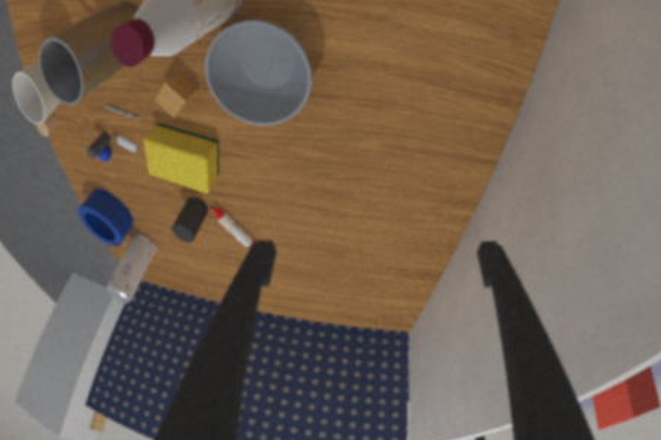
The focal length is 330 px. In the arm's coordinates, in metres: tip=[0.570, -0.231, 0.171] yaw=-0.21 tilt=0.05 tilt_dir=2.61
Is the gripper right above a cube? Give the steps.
Cube: at (176, 93)
Spot straight below the gripper: (389, 37)
Offset right in the image ≈ -0.222 m
Offset up in the image ≈ -0.037 m
Image right, in the arm's axes = (cos(yaw), sin(yaw)) = (cos(-0.21), sin(-0.21)) = (0.978, -0.208)
Image up, in the arm's axes = (-sin(yaw), cos(yaw)) = (0.208, 0.978)
Move = offset right · image right + offset up · image up = -0.222 · (0.978, -0.208) + (-0.037) · (0.208, 0.978) = (-0.225, 0.010) m
Goal = tip + move = (0.570, -0.231) + (-0.225, 0.010) = (0.345, -0.221) m
Length of the move = √((-0.225)² + 0.010²) = 0.225 m
Lined up (within 0.02 m)? 0.225 ≥ 0.02, so no
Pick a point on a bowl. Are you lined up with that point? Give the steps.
Bowl: at (258, 73)
Spot straight below the gripper: (389, 37)
Offset right in the image ≈ -0.132 m
Offset up in the image ≈ -0.032 m
Image right, in the arm's axes = (cos(yaw), sin(yaw)) = (cos(-0.21), sin(-0.21)) = (0.978, -0.208)
Image up, in the arm's axes = (-sin(yaw), cos(yaw)) = (0.208, 0.978)
Move = offset right · image right + offset up · image up = -0.132 · (0.978, -0.208) + (-0.032) · (0.208, 0.978) = (-0.136, -0.004) m
Goal = tip + move = (0.570, -0.231) + (-0.136, -0.004) = (0.434, -0.235) m
Length of the move = √((-0.136)² + (-0.004)²) = 0.136 m
Lined up (within 0.02 m)? 0.136 ≥ 0.02, so no
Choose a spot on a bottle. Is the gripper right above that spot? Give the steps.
Bottle: at (176, 18)
Spot straight below the gripper: (389, 37)
Offset right in the image ≈ -0.143 m
Offset up in the image ≈ 0.056 m
Image right, in the arm's axes = (cos(yaw), sin(yaw)) = (cos(-0.21), sin(-0.21)) = (0.978, -0.208)
Image up, in the arm's axes = (-sin(yaw), cos(yaw)) = (0.208, 0.978)
Move = offset right · image right + offset up · image up = -0.143 · (0.978, -0.208) + 0.056 · (0.208, 0.978) = (-0.128, 0.085) m
Goal = tip + move = (0.570, -0.231) + (-0.128, 0.085) = (0.442, -0.146) m
Length of the move = √((-0.128)² + 0.085²) = 0.154 m
Lined up (within 0.02 m)? 0.154 ≥ 0.02, so no
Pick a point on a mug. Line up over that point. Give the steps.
Mug: at (86, 53)
Spot straight below the gripper: (389, 37)
Offset right in the image ≈ -0.262 m
Offset up in the image ≈ 0.044 m, after correcting for the viewing angle (in raw pixels, the point is below the landing spot)
Image right, in the arm's axes = (cos(yaw), sin(yaw)) = (cos(-0.21), sin(-0.21)) = (0.978, -0.208)
Image up, in the arm's axes = (-sin(yaw), cos(yaw)) = (0.208, 0.978)
Move = offset right · image right + offset up · image up = -0.262 · (0.978, -0.208) + 0.044 · (0.208, 0.978) = (-0.247, 0.098) m
Goal = tip + move = (0.570, -0.231) + (-0.247, 0.098) = (0.323, -0.133) m
Length of the move = √((-0.247)² + 0.098²) = 0.266 m
Already lined up (within 0.02 m)? 0.266 ≥ 0.02, so no
